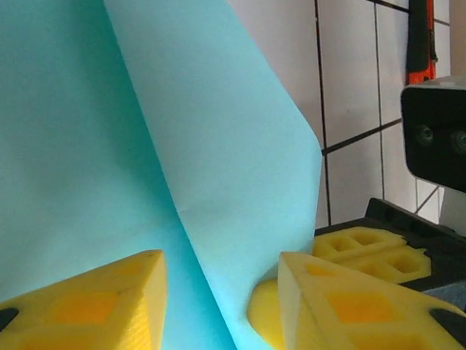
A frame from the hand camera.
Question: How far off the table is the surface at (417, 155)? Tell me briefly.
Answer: Measured up from the table, the surface at (417, 155) is at 0.060 m.

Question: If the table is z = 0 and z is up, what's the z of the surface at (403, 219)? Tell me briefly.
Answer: Relative to the table, the height of the surface at (403, 219) is 0.053 m.

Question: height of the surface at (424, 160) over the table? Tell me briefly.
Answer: The surface at (424, 160) is 0.063 m above the table.

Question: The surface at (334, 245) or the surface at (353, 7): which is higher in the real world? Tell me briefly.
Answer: Of the surface at (334, 245) and the surface at (353, 7), the surface at (334, 245) is higher.

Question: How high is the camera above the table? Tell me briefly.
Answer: The lens's height over the table is 0.102 m.

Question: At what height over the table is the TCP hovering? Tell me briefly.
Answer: The fingertips are 0.041 m off the table.

